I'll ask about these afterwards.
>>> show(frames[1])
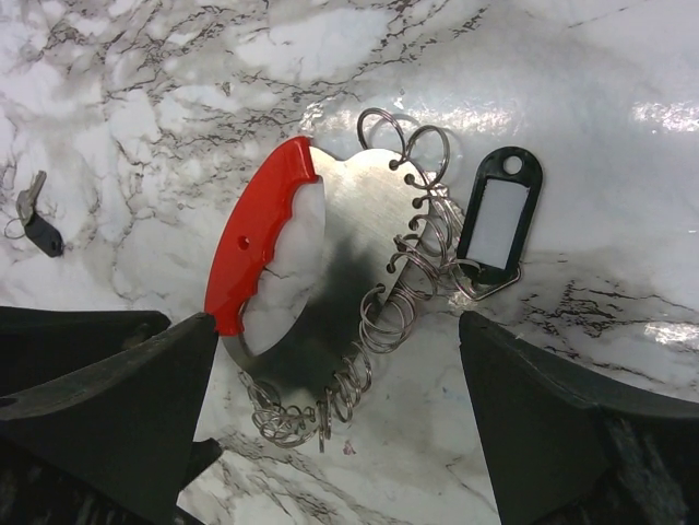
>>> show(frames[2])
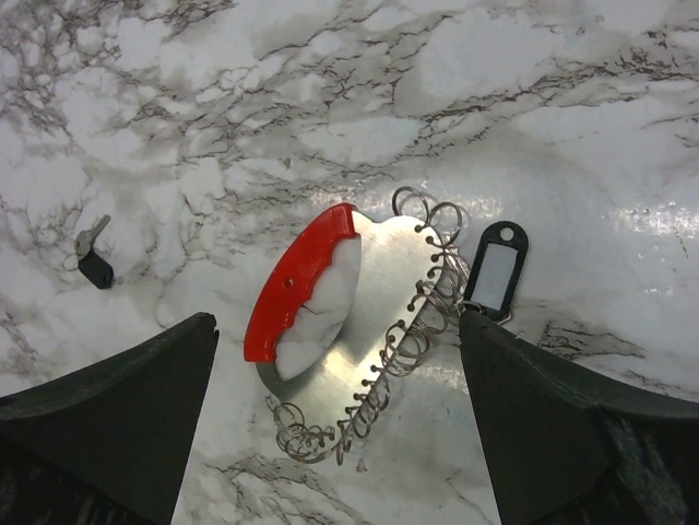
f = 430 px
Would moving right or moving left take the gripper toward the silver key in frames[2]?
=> left
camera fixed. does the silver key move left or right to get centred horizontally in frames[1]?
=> right
